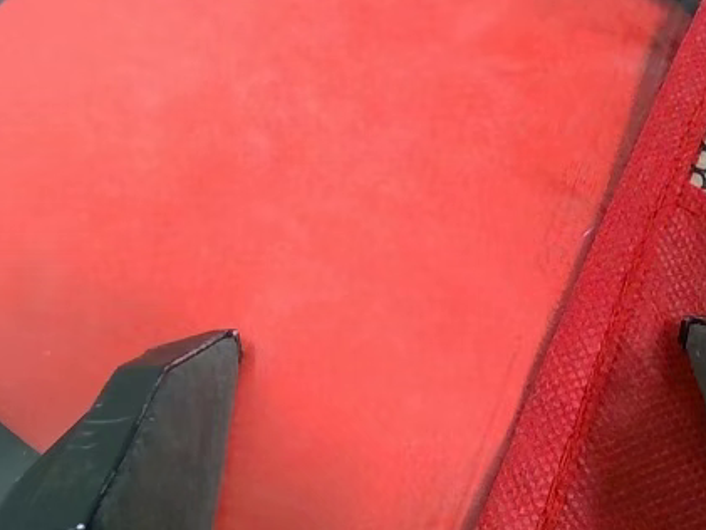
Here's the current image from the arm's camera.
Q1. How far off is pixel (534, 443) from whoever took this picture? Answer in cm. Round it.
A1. 10 centimeters.

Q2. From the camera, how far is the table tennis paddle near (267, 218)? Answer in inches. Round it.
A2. 5 inches.

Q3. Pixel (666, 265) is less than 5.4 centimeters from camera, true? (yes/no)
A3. No.

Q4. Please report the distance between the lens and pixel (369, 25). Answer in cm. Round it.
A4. 14 centimeters.

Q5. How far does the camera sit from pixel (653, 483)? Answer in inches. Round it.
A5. 4 inches.

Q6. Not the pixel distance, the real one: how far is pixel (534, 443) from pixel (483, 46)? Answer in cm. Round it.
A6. 8 centimeters.

